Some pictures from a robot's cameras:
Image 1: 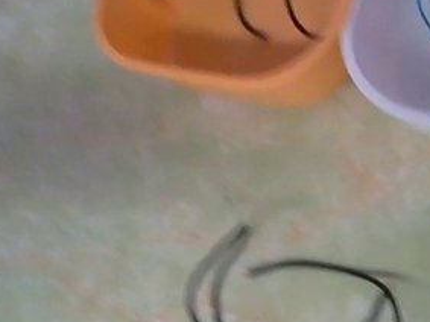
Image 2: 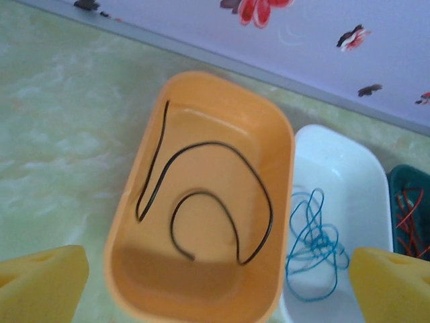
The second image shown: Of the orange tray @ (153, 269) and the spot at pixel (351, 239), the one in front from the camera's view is the orange tray @ (153, 269).
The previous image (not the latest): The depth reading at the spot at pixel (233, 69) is 38.7 cm.
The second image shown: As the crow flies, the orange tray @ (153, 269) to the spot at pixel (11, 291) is 21.9 cm.
